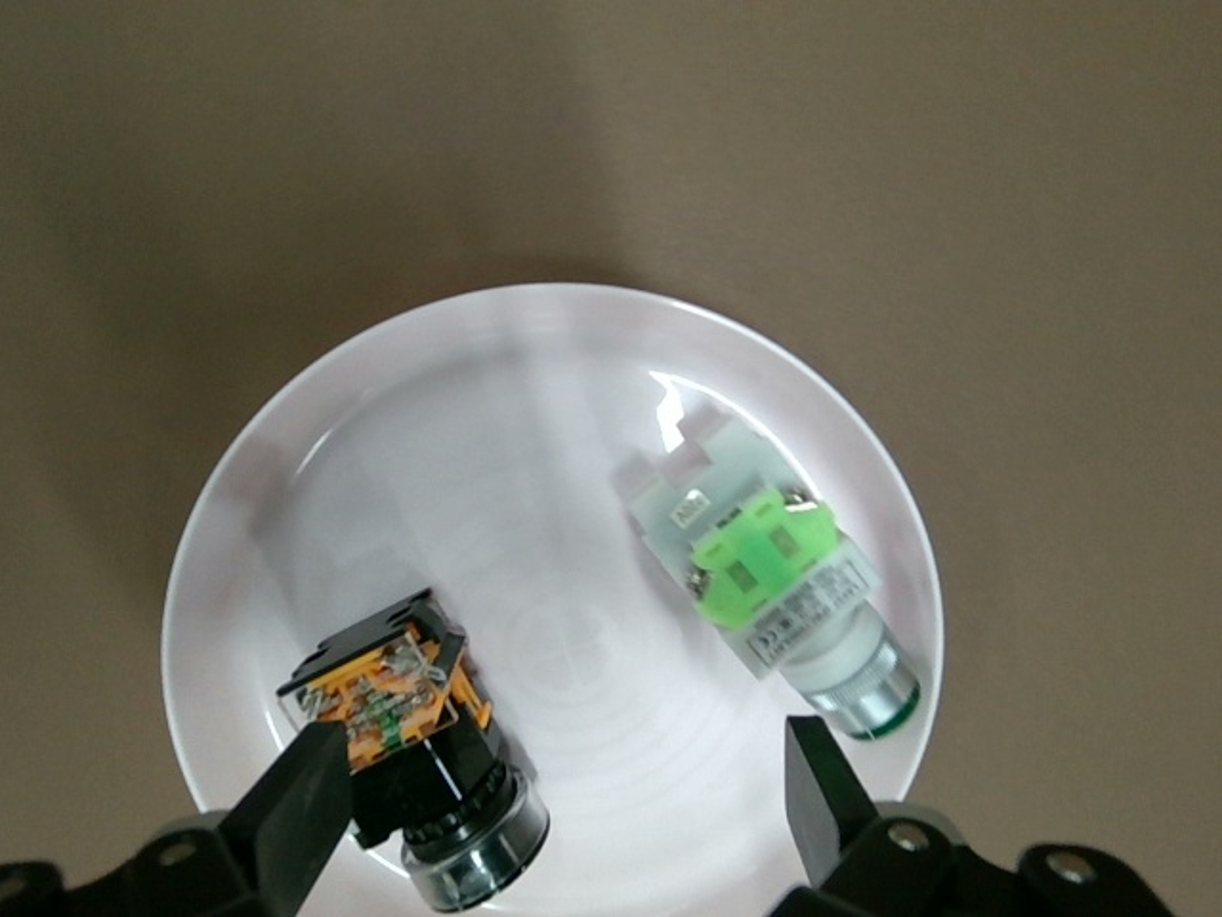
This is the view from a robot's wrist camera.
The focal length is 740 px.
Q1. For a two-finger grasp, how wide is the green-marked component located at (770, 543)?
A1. 0.021 m.

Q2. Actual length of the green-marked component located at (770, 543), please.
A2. 0.034 m.

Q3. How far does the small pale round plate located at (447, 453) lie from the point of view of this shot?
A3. 0.179 m.

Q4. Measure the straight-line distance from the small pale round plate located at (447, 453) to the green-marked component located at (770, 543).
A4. 0.079 m.

